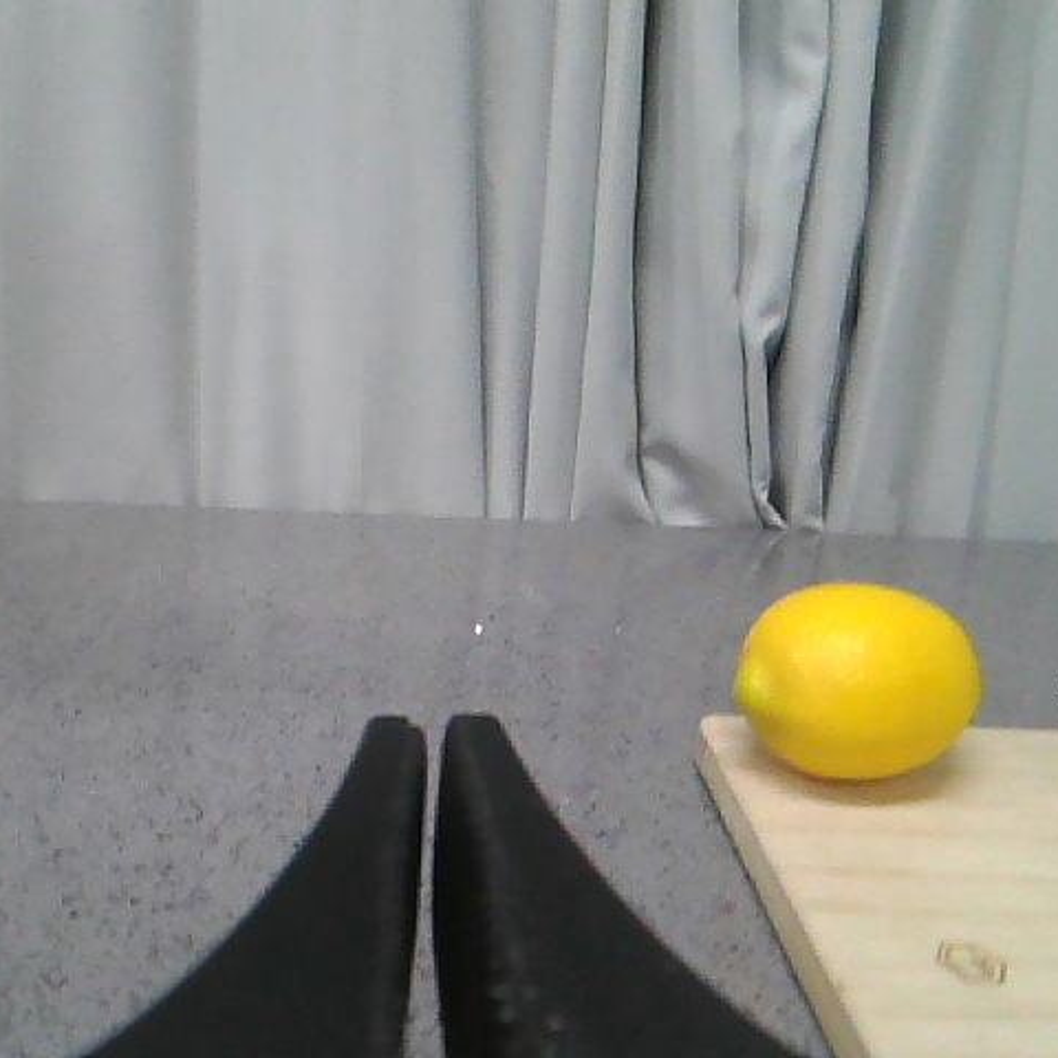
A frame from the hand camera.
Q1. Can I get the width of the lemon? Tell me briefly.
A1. Just about 8.0 cm.

